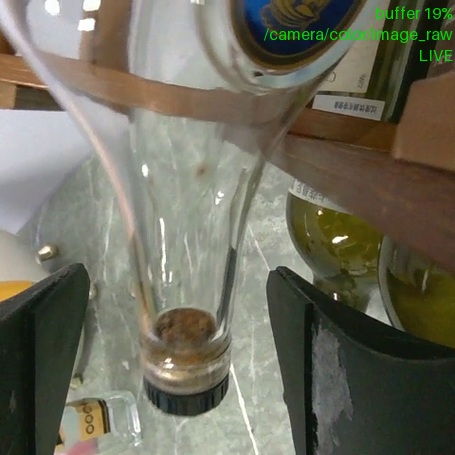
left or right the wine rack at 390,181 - right
